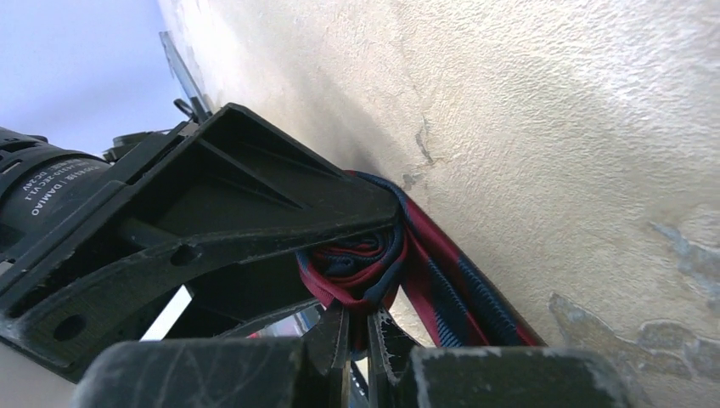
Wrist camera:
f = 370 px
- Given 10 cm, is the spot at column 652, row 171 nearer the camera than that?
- Yep
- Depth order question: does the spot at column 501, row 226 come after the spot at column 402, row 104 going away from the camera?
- Nope
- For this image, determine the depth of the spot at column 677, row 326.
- 7.5 cm
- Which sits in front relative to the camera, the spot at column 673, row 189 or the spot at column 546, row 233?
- The spot at column 673, row 189
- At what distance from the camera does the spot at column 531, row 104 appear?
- 8.6 cm
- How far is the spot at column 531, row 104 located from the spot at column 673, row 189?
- 3.3 cm
